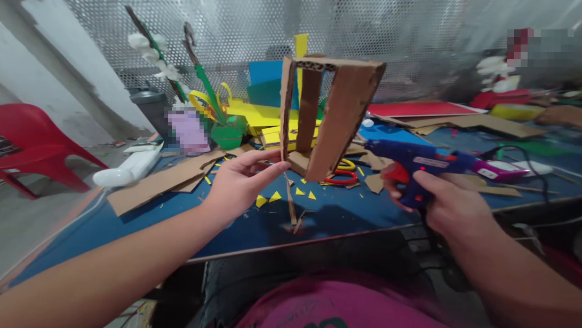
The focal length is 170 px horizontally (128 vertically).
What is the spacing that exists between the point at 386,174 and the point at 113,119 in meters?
1.910

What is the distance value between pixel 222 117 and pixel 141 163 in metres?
0.233

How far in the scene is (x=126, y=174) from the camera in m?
0.306

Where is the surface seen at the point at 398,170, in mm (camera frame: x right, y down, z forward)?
(123, 10, 213)

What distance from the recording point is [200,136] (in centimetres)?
42.0

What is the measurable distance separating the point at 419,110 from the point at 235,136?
0.609m

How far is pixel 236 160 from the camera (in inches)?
9.33

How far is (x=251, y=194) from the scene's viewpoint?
0.720 feet

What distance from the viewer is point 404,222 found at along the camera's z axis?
0.998 ft

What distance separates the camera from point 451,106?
62.7 centimetres

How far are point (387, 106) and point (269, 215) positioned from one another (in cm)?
62.5

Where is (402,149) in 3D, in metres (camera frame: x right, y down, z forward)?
(0.113, -0.020, 0.187)

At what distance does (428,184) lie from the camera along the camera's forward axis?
0.190 meters

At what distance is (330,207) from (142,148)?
50.8 centimetres

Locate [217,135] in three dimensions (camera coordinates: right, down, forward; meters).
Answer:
(-0.190, -0.096, 0.416)

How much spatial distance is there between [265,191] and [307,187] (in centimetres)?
8.4

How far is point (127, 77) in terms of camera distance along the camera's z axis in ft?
1.287

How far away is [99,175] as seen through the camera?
307 mm
